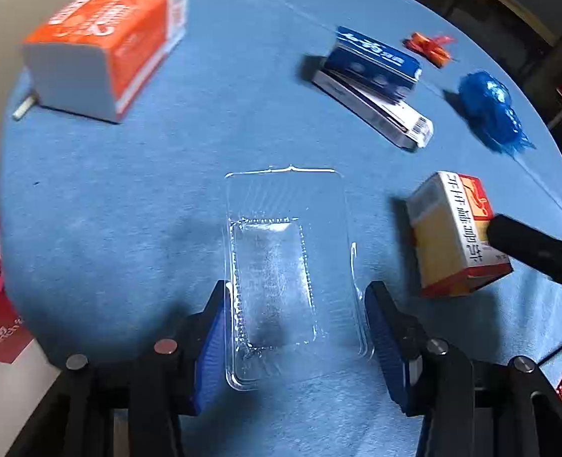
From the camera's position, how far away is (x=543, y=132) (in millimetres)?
416

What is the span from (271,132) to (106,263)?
5.94 inches

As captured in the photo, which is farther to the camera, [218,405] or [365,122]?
[365,122]

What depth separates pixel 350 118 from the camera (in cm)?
25.8

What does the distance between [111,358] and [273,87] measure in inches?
9.50

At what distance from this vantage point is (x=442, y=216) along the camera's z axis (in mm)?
188

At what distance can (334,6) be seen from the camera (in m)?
0.374

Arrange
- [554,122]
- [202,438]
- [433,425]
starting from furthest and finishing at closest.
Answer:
[554,122], [202,438], [433,425]

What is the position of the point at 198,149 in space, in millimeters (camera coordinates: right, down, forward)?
(-59, -55, 206)

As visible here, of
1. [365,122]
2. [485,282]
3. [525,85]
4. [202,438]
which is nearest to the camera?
[202,438]

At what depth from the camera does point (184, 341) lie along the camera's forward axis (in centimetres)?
8.2

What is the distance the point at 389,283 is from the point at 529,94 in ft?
8.952

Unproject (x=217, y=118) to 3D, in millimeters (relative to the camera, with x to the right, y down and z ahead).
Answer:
(-50, -84, 222)

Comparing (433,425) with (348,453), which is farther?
(348,453)

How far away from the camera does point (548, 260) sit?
105mm

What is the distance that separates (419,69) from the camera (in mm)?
236

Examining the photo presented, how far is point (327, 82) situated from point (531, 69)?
2763 mm

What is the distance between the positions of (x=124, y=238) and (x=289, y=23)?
311 mm

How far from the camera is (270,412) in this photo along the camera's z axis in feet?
0.477

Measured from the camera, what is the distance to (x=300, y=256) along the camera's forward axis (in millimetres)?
147

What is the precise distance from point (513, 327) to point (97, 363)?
0.310 metres

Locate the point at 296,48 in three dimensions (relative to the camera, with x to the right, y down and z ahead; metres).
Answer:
(0.015, -0.192, 0.290)

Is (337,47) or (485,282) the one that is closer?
(485,282)
